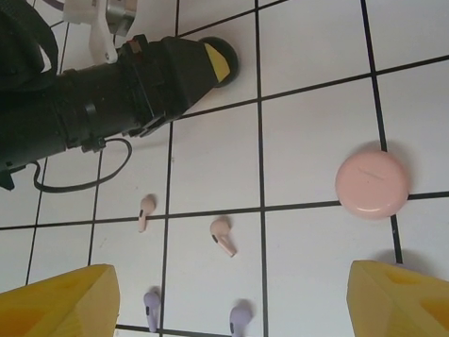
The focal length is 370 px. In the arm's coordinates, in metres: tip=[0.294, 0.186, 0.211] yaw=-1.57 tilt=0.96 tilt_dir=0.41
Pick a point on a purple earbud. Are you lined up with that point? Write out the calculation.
Purple earbud: pixel (152, 300)
Going straight down, the gripper lands at: (375, 287)
Gap right in the picture ~ -0.192 m
Gap up in the picture ~ -0.006 m
Picture right, in the arm's axes = (cos(yaw), sin(yaw)) = (cos(-1.57), sin(-1.57)) = (0.001, -1.000)
Picture up, in the arm's axes = (-sin(yaw), cos(yaw)) = (1.000, 0.001)
Move = gap right * picture right + gap up * picture up = -0.192 * (0.001, -1.000) + (-0.006) * (1.000, 0.001) = (-0.006, 0.192) m
Goal = tip + move = (0.294, 0.186) + (-0.006, 0.192) = (0.288, 0.378) m
Length of the move = sqrt((-0.006)**2 + 0.192**2) = 0.192 m
Lined up (within 0.02 m)? 0.192 >= 0.02, so no
